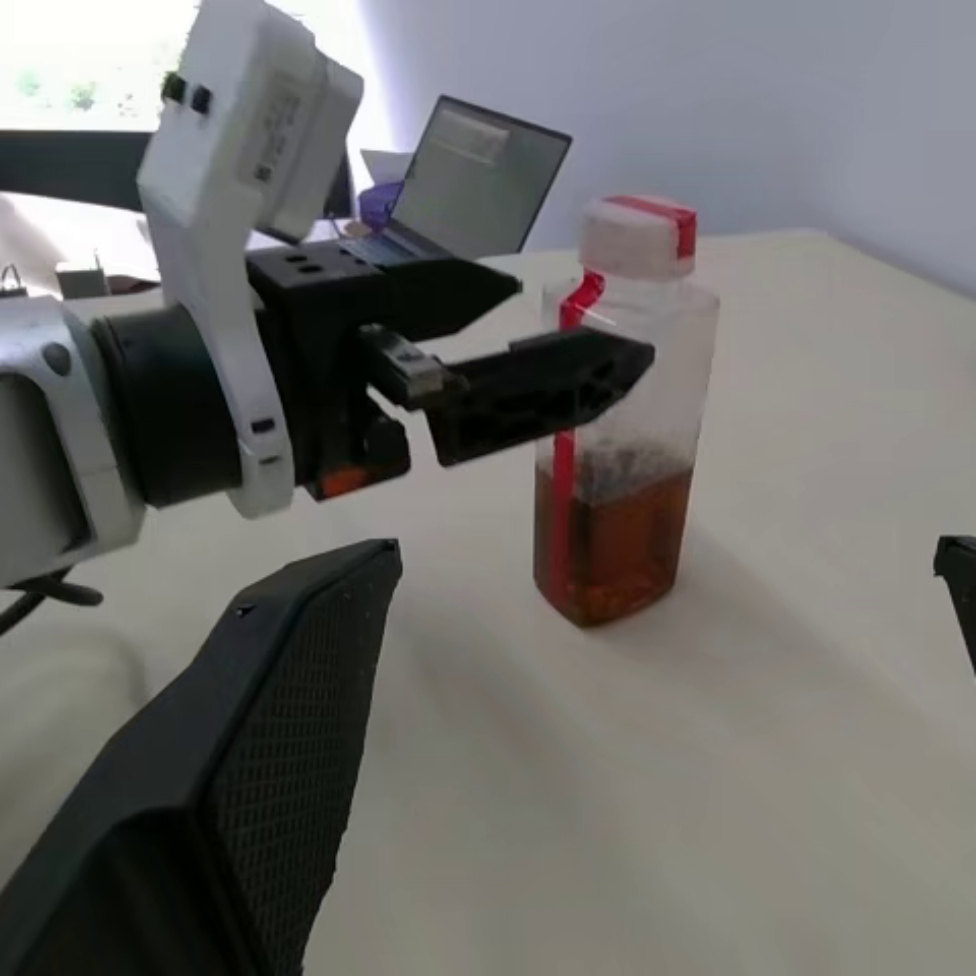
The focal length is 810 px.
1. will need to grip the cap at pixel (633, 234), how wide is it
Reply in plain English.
Measured across, the cap at pixel (633, 234) comes to 3.6 cm.
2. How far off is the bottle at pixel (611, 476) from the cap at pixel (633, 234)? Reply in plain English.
The bottle at pixel (611, 476) lies at a distance from the cap at pixel (633, 234) of about 8.2 cm.
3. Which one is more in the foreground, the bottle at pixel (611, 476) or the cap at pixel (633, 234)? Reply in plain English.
Between the bottle at pixel (611, 476) and the cap at pixel (633, 234), the one more in the foreground is the cap.
